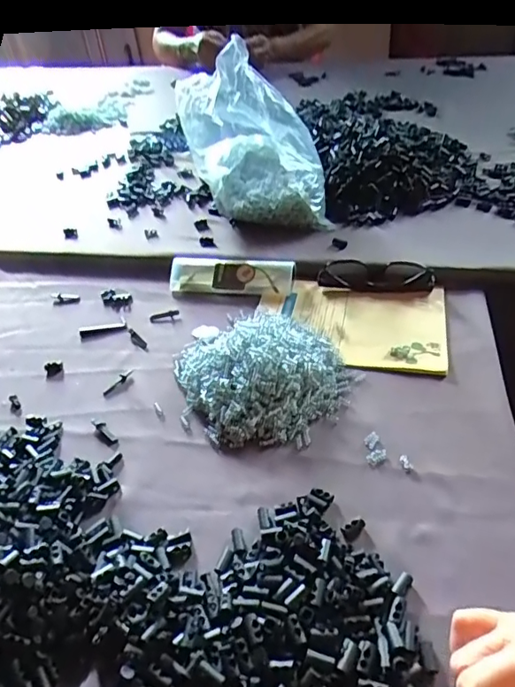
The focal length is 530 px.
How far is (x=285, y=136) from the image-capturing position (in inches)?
30.00

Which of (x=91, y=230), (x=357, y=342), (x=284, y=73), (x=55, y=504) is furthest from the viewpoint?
(x=284, y=73)

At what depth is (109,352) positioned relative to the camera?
1.954ft

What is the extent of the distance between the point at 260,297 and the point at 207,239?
0.132 metres

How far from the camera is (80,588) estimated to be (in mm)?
374

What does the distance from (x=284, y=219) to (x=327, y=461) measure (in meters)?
0.370

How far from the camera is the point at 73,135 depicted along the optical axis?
3.645 feet

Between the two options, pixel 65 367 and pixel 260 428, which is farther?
pixel 65 367

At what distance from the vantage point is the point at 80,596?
1.216 ft

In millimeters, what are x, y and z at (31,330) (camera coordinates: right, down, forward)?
(-274, -16, 640)

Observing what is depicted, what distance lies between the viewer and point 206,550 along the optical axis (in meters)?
0.404

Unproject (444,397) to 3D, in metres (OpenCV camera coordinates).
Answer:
(0.177, 0.052, 0.500)

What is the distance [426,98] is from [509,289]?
0.685m

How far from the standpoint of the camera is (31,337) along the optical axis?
0.629m

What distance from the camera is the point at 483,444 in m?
0.458

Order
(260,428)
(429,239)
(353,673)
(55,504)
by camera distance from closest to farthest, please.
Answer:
(353,673) < (55,504) < (260,428) < (429,239)

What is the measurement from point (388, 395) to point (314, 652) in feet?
0.791

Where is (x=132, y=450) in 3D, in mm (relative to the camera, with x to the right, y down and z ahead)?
(-116, 99, 488)

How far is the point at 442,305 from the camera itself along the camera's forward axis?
60.0cm

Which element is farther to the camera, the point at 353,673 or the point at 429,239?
the point at 429,239

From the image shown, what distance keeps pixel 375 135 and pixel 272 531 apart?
2.051ft

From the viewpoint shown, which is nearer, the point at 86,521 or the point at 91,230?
the point at 86,521

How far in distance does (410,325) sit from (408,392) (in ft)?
0.318
